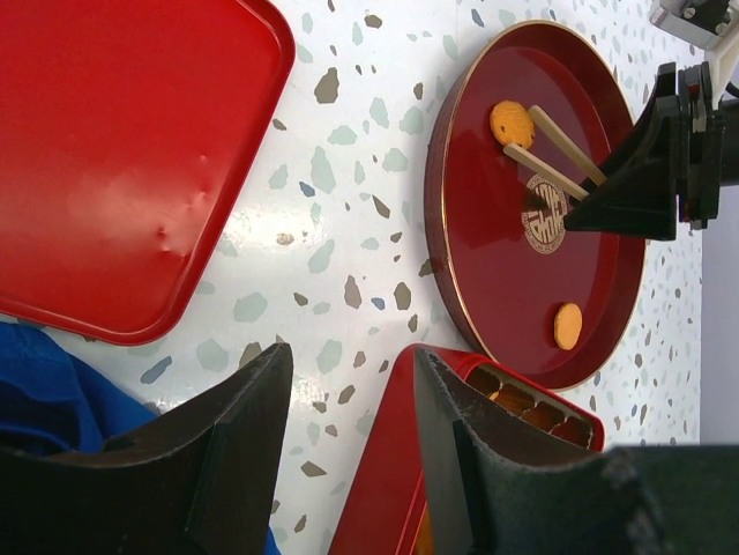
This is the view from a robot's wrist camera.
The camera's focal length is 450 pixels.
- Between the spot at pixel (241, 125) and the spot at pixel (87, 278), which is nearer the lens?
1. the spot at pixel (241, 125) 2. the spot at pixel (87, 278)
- 2. the spot at pixel (87, 278)
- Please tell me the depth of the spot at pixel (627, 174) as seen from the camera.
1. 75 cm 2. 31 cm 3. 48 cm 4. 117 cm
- 2. 31 cm
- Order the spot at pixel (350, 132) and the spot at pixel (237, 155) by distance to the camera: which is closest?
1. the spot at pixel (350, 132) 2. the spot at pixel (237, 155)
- 2. the spot at pixel (237, 155)
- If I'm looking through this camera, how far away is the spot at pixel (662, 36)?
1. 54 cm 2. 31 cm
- 1. 54 cm
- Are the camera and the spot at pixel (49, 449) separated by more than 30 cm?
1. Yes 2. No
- 2. No
